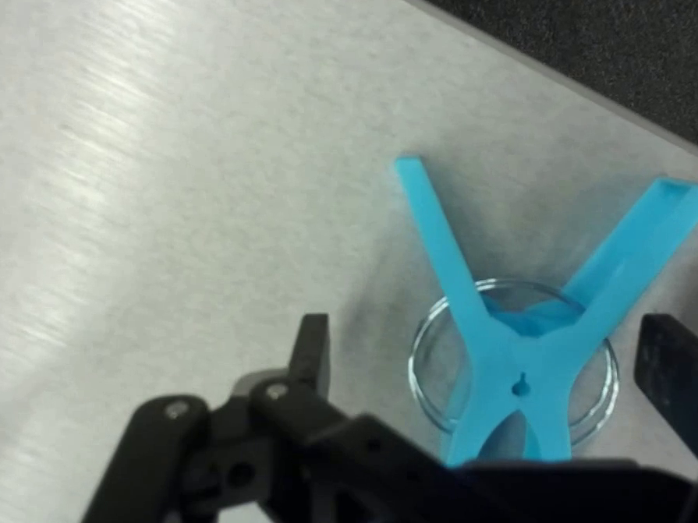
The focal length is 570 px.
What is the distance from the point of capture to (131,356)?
0.189m

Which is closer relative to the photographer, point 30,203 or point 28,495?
point 30,203

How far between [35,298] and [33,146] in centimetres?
4.8

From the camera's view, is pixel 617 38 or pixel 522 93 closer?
pixel 522 93

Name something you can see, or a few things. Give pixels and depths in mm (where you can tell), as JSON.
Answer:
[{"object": "thin ring", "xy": [418, 363]}, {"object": "blue peg", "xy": [515, 351], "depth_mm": 149}]

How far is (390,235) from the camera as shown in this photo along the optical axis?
0.172 metres

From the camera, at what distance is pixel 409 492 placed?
0.081m

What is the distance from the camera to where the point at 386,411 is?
188 millimetres

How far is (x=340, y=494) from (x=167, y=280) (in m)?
0.109

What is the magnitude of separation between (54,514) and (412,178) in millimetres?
171

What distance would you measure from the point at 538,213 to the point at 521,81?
3.8cm

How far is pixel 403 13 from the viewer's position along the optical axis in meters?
0.154

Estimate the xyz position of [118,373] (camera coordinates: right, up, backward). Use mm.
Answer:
(-75, -37, -191)

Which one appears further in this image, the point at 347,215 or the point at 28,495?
the point at 28,495

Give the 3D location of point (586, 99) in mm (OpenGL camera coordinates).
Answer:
(65, 44, -154)

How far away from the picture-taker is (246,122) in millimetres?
168

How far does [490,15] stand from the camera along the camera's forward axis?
83.3cm

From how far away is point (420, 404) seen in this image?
0.603 ft
